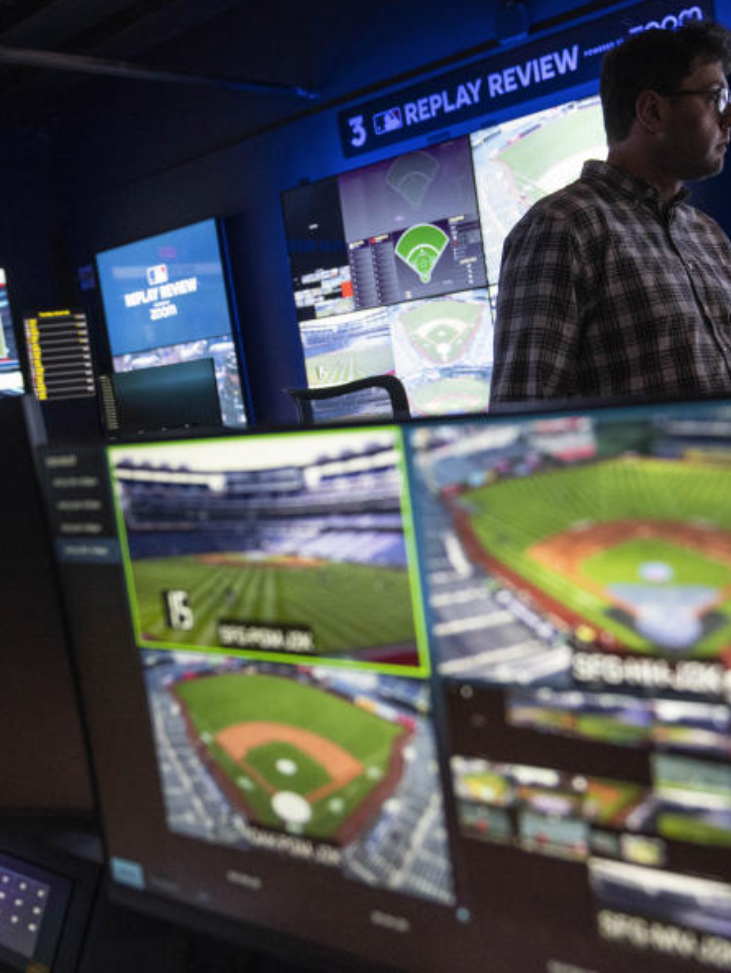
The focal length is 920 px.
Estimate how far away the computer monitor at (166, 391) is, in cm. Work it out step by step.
Endpoints: (114, 408), (219, 392)
Real size ~ 37.9 cm
Size in the image = sqrt((219 - 114)**2 + (408 - 392)**2) = 106 px
Depth = focal length * real size / size in the image = 920 * 37.9 / 106 = 328.9 cm
